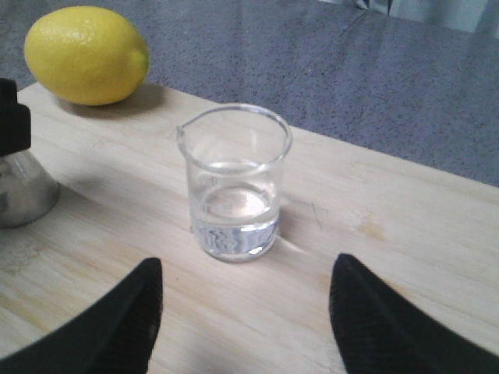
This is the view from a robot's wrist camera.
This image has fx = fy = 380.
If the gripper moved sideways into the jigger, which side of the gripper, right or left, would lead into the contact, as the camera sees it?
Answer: Left.
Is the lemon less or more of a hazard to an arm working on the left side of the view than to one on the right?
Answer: More.
